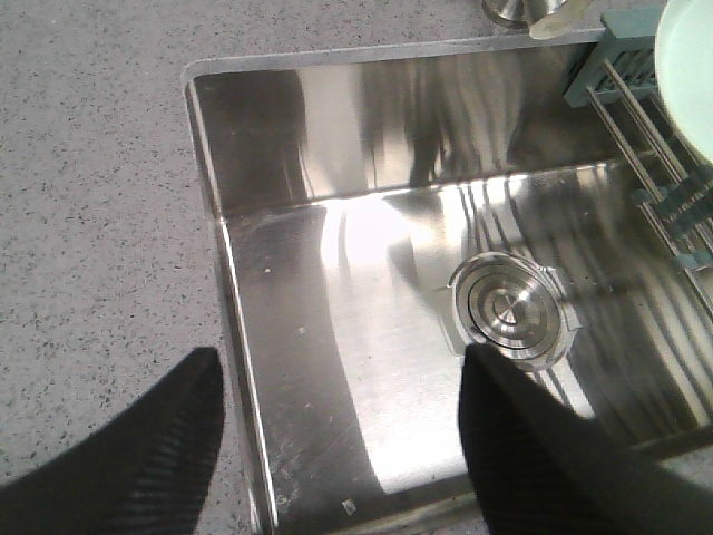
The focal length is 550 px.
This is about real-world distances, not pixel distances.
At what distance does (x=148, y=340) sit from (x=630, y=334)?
50.3 centimetres

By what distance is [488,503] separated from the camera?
10.2cm

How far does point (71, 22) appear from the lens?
1.374 ft

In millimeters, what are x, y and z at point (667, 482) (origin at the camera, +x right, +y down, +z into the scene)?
(41, 30, 69)

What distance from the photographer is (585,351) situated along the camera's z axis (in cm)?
57.2

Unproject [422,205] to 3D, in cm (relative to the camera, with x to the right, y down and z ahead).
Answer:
(9.3, -4.3, 63.1)

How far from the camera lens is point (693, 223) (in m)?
0.452

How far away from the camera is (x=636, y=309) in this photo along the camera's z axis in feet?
1.980

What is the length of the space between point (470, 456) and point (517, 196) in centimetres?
58.3

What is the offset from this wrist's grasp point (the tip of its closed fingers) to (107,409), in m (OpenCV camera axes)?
(-0.119, 0.055, 0.160)

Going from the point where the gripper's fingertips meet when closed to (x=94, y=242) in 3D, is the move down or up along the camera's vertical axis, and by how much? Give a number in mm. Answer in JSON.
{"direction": "up", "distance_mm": 30}

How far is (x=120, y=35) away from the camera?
1.375 feet

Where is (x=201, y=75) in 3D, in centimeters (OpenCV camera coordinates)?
(-10.8, -12.9, 42.5)

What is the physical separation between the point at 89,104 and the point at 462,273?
1.303ft

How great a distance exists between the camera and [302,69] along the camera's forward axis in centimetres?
44.8

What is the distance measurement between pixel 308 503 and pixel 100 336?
0.256 m

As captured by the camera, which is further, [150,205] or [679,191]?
[679,191]

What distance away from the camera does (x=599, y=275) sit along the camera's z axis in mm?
619

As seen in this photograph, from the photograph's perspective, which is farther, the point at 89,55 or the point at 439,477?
the point at 439,477

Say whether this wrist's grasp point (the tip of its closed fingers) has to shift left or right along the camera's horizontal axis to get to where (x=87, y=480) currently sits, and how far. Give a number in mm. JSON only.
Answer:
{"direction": "left", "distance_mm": 32}

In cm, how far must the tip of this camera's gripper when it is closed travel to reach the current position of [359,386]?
41.2

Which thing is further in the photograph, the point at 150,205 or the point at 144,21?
the point at 144,21

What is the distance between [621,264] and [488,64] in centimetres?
29.4

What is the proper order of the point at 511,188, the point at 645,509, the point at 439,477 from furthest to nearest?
the point at 511,188 > the point at 439,477 > the point at 645,509

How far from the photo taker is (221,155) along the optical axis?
502 millimetres

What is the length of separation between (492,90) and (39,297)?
0.425 meters

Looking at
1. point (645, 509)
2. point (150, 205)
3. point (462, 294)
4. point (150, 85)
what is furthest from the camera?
point (462, 294)
